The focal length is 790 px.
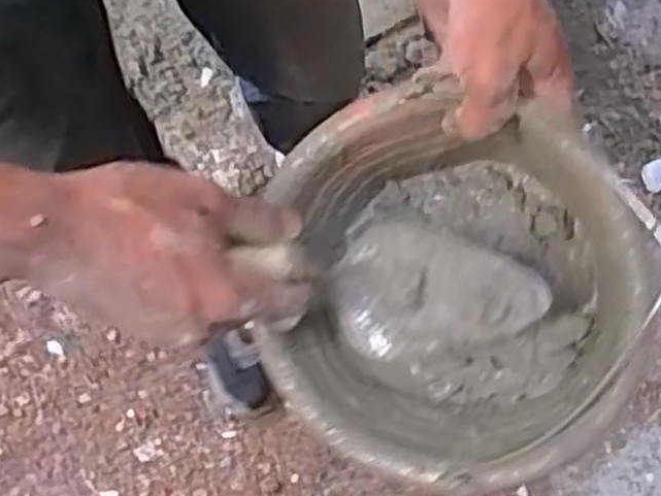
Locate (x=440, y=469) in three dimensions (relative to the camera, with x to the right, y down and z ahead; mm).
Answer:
(70, 140, 486)

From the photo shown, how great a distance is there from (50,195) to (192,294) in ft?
0.24

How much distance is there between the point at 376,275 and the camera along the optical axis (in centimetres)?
51.1

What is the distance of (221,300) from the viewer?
416 mm

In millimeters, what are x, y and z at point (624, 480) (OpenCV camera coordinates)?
(418, 333, 1050)

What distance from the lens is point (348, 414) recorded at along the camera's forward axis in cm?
52.4

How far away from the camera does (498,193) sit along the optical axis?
564mm

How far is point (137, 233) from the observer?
0.40 metres

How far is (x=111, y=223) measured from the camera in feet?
1.29

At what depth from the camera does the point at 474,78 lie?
0.42 metres

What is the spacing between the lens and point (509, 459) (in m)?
0.46

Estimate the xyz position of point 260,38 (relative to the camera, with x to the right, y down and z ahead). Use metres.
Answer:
(-0.052, -0.177, 0.731)

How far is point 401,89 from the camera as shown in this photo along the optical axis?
18.91 inches
